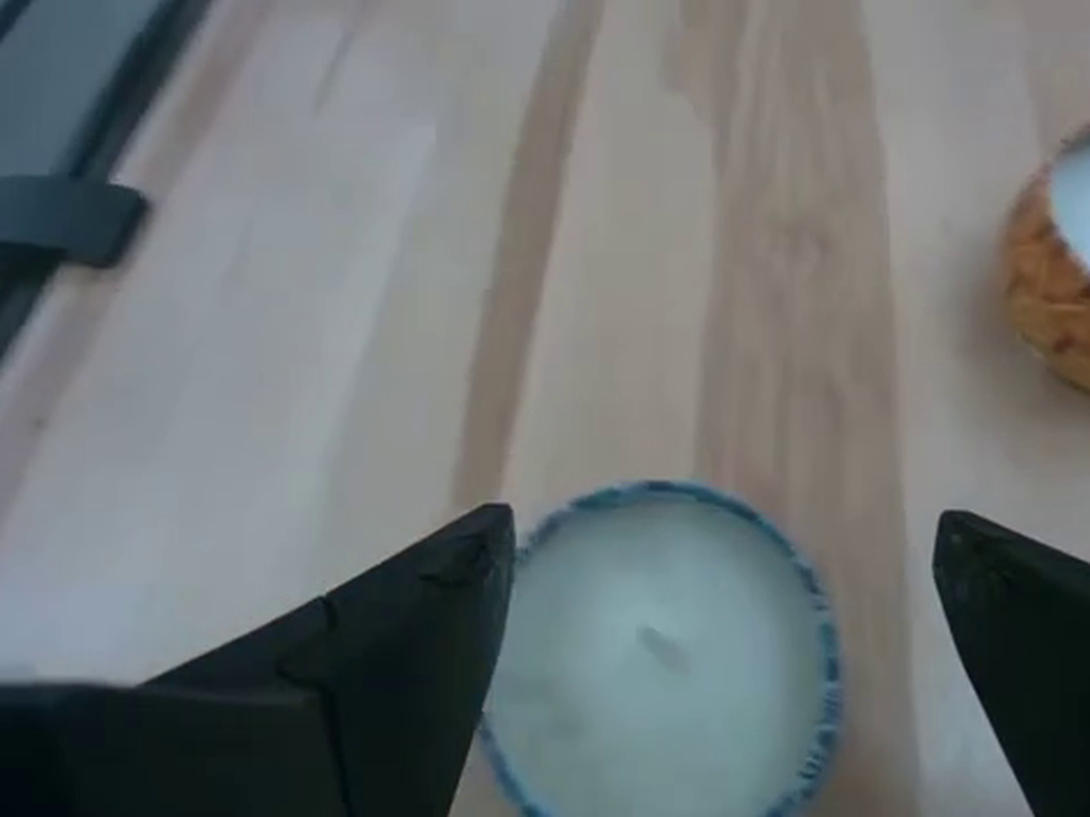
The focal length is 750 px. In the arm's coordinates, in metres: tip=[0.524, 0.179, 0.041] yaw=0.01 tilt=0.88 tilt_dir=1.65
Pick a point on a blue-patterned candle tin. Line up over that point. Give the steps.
Blue-patterned candle tin: at (652, 650)
Where the gripper would land: (727, 577)
Gap right in the image ≈ -0.012 m
Gap up in the image ≈ -0.012 m
Image right, in the arm's axes = (cos(yaw), sin(yaw)) = (cos(0.01), sin(0.01)) = (1.000, 0.010)
Image up, in the arm's axes = (-sin(yaw), cos(yaw)) = (-0.010, 1.000)
Move = gap right × image right + gap up × image up = -0.012 × (1.000, 0.010) + (-0.012) × (-0.010, 1.000) = (-0.012, -0.012) m
Goal = tip + move = (0.524, 0.179) + (-0.012, -0.012) = (0.512, 0.167) m
Distance to move = √((-0.012)² + (-0.012)²) = 0.017 m
Already lined up (within 0.02 m)? 0.017 < 0.02, so yes
